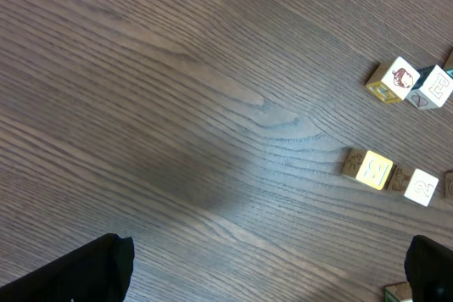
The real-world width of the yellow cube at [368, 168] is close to 0.041 m.
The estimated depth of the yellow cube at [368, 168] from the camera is 0.261 m.
